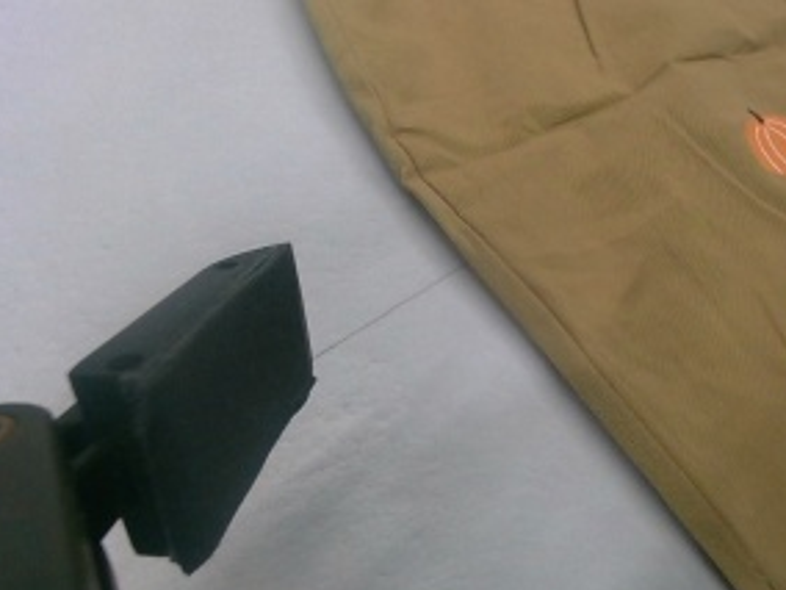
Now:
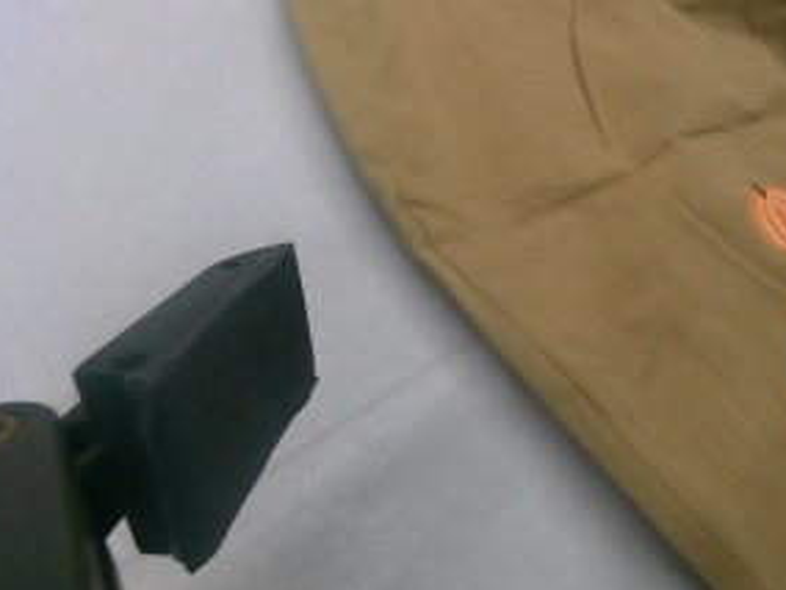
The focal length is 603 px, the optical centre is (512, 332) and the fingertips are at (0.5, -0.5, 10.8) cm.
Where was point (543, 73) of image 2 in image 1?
[541, 4]
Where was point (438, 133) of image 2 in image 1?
[429, 62]
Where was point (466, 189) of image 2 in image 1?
[458, 114]
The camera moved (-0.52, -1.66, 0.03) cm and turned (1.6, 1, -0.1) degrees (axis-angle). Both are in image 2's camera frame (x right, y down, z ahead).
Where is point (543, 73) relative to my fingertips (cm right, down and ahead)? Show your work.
Same point in image 1: (541, 4)
Lens distortion: small
With the camera's turn undone = (541, 4) rotated by (-1.6, -1, 0.1) degrees = (531, 26)
Parallax in y = 26 − 73 = -47 px
Pixels from centre = 26 − 332 = -306 px
Depth = (focal length × move down − pixels from centre × move ahead) / parallax = (603 × (-1.66) − (-306) × 0.03) / (-47) = (-1000.98 − (-9.18)) / (-47) = -991.8 / (-47) = 21.1 cm
Right of the camera = (x − centre x) × depth / focal length = (543 − 512) × 21.1 / 603 = 1.1 cm
Down from the camera = (y − centre y) × depth / focal length = (73 − 332) × 21.1 / 603 = -9.1 cm
From the fingertips = (right, down, depth) − fingertips = (1.1, -9.1, 21.1) − (0.5, -0.5, 10.8) = (0.6, -8.6, 10.3) cm
Between the fingers? no
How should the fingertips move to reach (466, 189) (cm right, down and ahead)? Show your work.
Same point in image 1: (458, 114)
Lens distortion: small
With the camera's turn undone = (458, 114) rotated by (-1.6, -1, 0.1) degrees = (448, 132)
Parallax in y = 132 − 189 = -57 px
Pixels from centre = 132 − 332 = -200 px
Depth = (focal length × move down − pixels from centre × move ahead) / parallax = (603 × (-1.66) − (-200) × 0.03) / (-57) = (-1000.98 − (-6)) / (-57) = -994.98 / (-57) = 17.5 cm
Right of the camera = (x − centre x) × depth / focal length = (466 − 512) × 17.5 / 603 = -1.3 cm
Down from the camera = (y − centre y) × depth / focal length = (189 − 332) × 17.5 / 603 = -4.2 cm
From the fingertips = (right, down, depth) − fingertips = (-1.3, -4.2, 17.5) − (0.5, -0.5, 10.8) = (-1.8, -3.7, 6.7) cm
Between the fingers? no
